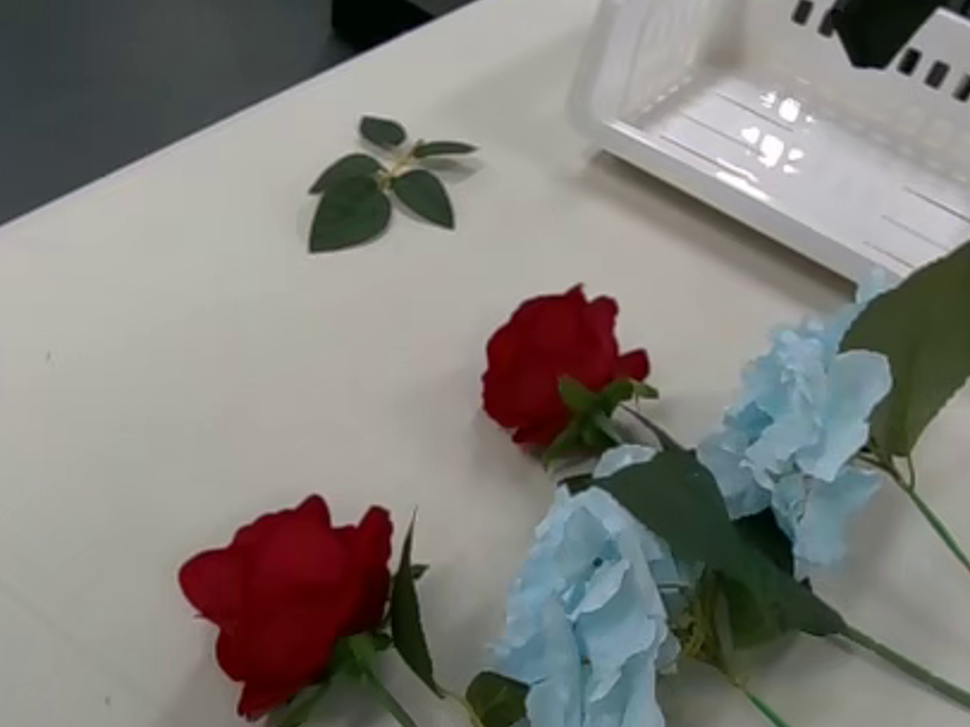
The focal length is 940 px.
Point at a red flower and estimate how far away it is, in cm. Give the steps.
Position in the image: (280, 596)
Opposite edges: (218, 642), (390, 537)
Apparent size = sqrt((390 - 218)^2 + (642 - 537)^2) = 202 px
Physical size ≈ 7.7 cm
Depth = focal length * physical size / apparent size = 940 * 7.7 / 202 = 35.8 cm
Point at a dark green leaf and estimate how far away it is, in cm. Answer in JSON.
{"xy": [419, 192], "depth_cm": 62.8}
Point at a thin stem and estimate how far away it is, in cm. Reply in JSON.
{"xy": [758, 704], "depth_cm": 42.9}
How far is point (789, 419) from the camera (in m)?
0.392
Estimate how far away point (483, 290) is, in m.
0.582
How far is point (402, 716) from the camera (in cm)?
39.0
